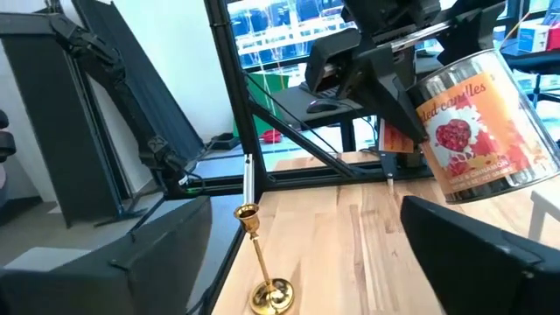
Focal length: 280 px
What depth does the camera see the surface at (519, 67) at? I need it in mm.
2448 millimetres
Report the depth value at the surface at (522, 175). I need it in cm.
17.3 centimetres
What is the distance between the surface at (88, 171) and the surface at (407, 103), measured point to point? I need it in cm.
270.3 centimetres
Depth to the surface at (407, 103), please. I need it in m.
0.210 metres
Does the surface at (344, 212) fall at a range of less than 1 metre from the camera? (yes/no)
yes
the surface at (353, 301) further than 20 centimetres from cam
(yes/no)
yes
